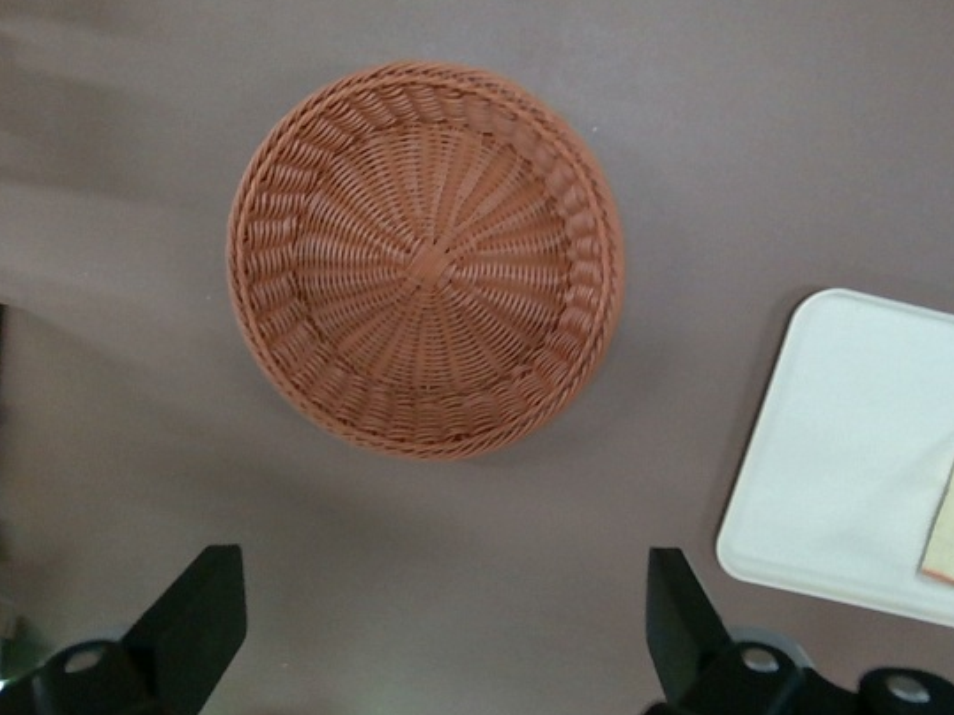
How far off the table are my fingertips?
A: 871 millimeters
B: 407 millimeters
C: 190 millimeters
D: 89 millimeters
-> B: 407 millimeters
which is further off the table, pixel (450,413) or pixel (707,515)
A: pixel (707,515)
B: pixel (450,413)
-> B: pixel (450,413)
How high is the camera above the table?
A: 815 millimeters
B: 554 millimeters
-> B: 554 millimeters
